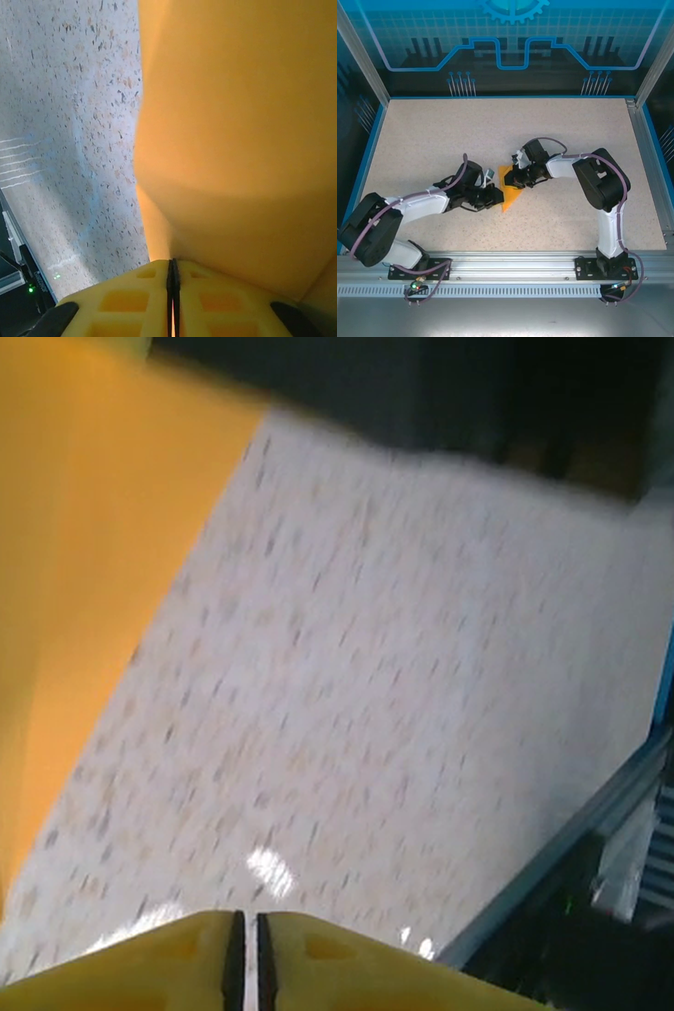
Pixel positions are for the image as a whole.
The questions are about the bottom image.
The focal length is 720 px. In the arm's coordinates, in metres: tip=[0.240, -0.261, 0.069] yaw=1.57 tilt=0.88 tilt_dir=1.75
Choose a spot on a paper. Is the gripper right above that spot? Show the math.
Paper: at (39, 518)
Where the gripper would land: (6, 804)
Offset right in the image ~ 0.013 m
Offset up in the image ~ 0.049 m
Image right, in the arm's axes = (cos(yaw), sin(yaw)) = (cos(1.57), sin(1.57)) = (0.001, 1.000)
Image up, in the arm's axes = (-sin(yaw), cos(yaw)) = (-1.000, 0.001)
Move = offset right * image right + offset up * image up = 0.013 * (0.001, 1.000) + 0.049 * (-1.000, 0.001) = (-0.049, 0.013) m
Target = tip + move = (0.240, -0.261) + (-0.049, 0.013) = (0.191, -0.248) m
Distance to move = sqrt((-0.049)**2 + 0.013**2) = 0.051 m
Lined up (within 0.02 m)? 0.051 >= 0.02, so no
